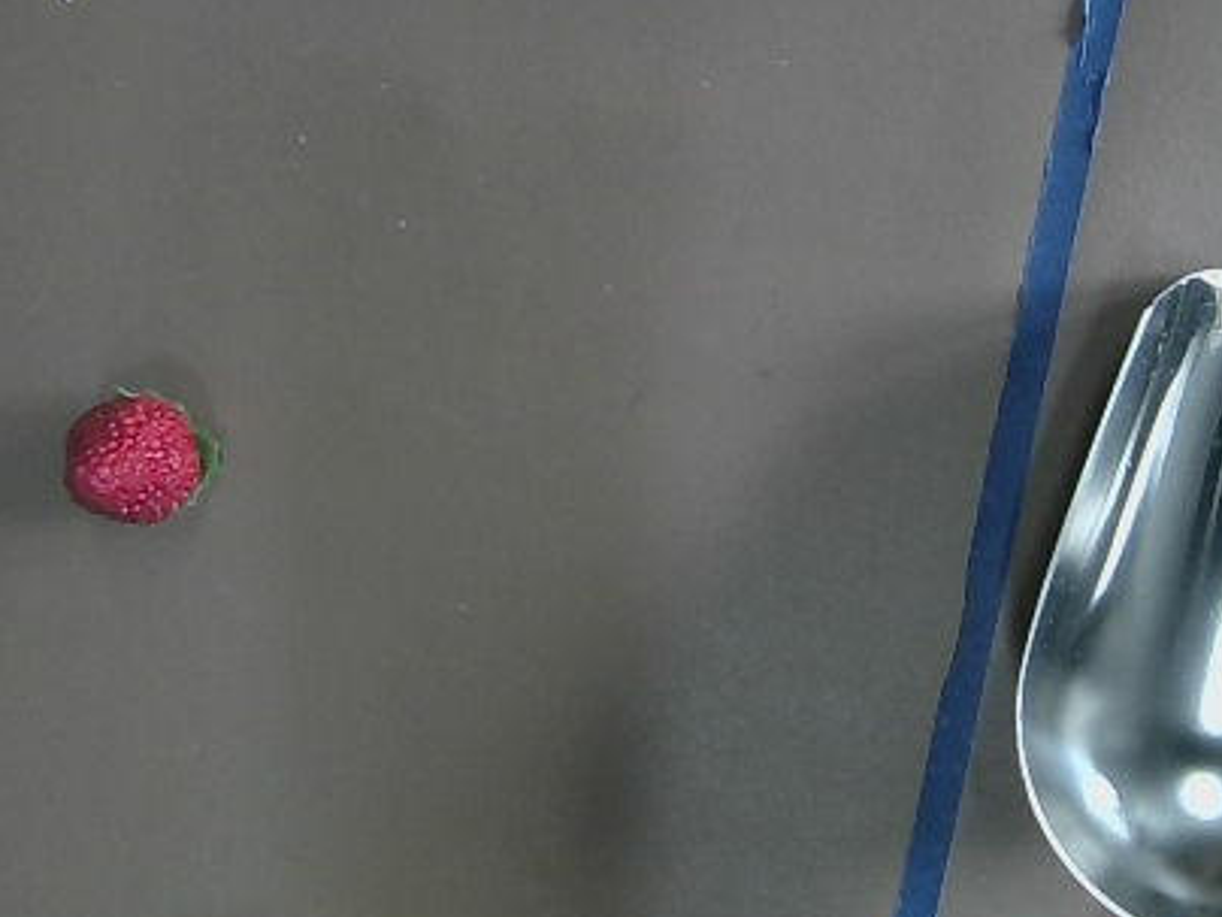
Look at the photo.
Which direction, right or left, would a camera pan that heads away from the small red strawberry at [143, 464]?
right
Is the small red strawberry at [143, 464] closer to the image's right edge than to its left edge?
no
